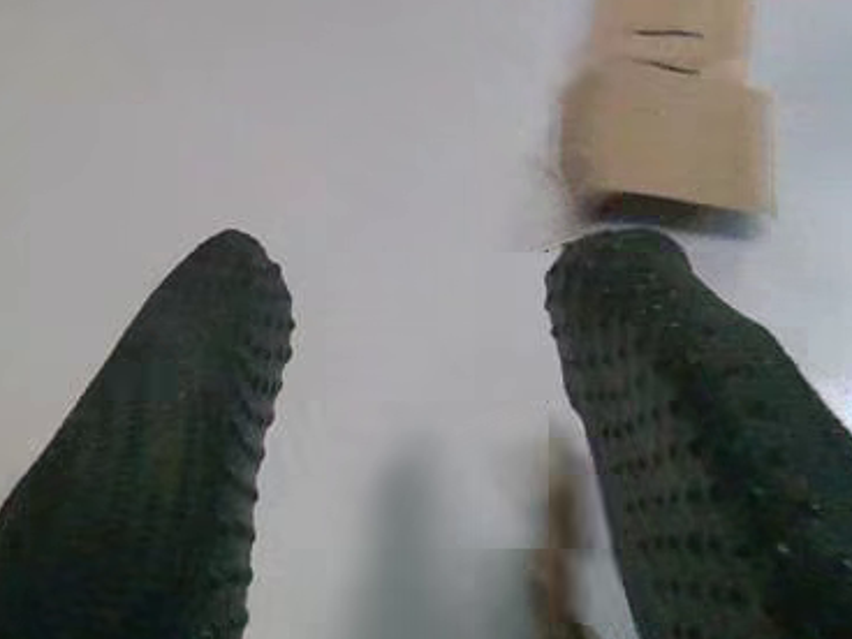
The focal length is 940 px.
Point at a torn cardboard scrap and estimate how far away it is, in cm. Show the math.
Location: (663, 112)
Edges: (570, 86), (748, 86)
Apparent size = 748 - 570 = 178 px
Real size ≈ 5.7 cm
Depth = focal length × real size / apparent size = 940 × 5.7 / 178 = 30.1 cm
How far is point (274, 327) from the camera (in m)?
0.091
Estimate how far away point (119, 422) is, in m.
0.067
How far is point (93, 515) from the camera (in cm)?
6.1
